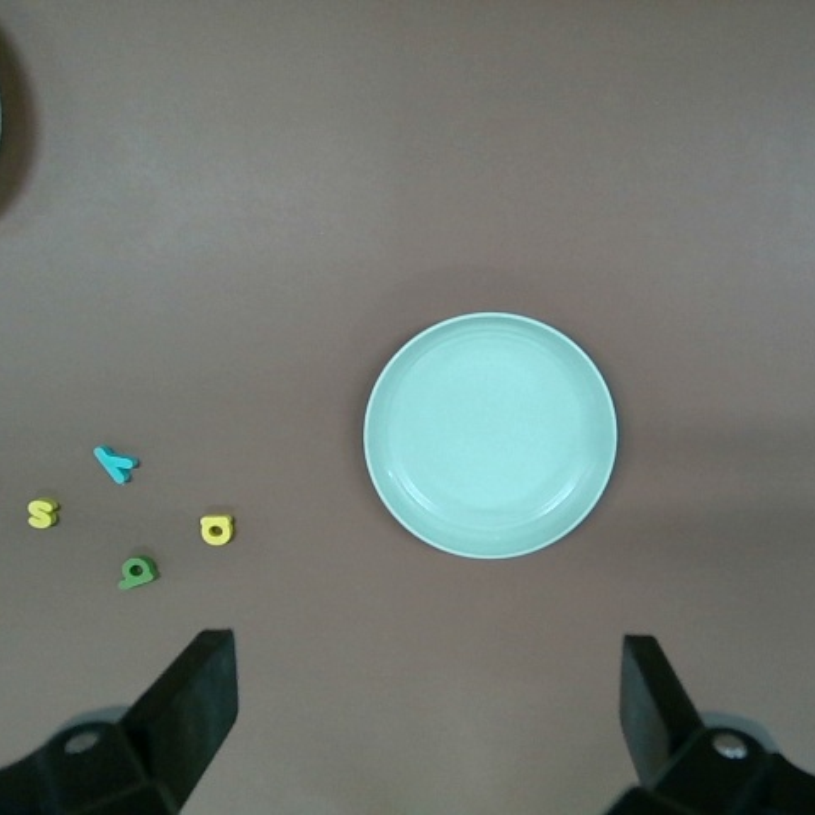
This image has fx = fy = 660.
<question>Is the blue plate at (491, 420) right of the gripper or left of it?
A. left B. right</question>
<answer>B</answer>
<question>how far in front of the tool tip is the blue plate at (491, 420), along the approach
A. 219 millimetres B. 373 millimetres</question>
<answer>B</answer>
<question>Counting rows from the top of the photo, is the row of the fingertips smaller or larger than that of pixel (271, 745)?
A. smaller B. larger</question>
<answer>A</answer>
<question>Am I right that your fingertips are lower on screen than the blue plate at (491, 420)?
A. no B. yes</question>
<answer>B</answer>
